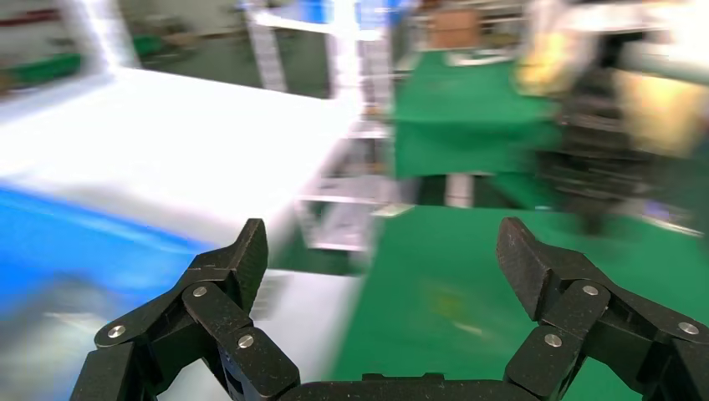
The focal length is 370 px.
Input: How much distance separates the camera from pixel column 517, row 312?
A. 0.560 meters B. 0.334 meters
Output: A. 0.560 meters
